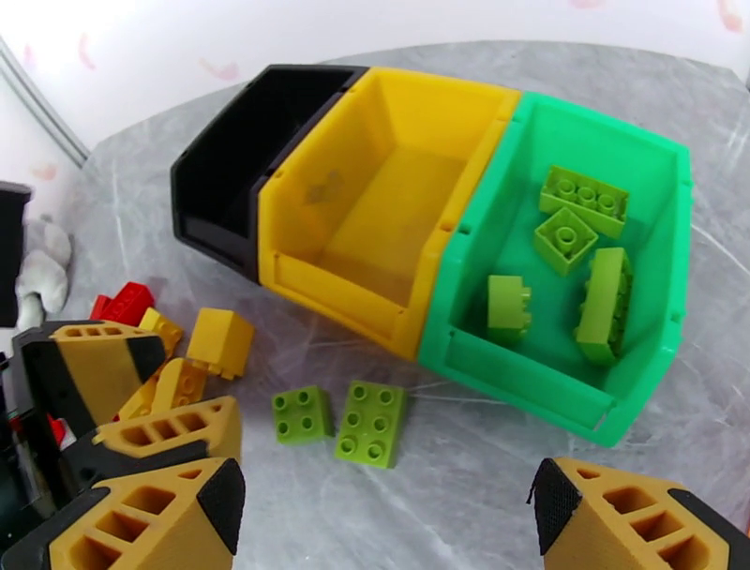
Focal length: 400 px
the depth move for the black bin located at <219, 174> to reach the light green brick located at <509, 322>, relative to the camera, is closer
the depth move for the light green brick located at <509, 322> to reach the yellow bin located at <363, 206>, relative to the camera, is farther
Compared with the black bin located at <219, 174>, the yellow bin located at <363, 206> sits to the right in the photo.
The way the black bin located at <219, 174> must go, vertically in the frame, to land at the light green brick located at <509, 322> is down.
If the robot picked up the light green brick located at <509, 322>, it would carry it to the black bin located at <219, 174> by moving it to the left in the frame.
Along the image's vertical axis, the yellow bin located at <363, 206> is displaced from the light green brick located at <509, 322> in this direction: up.
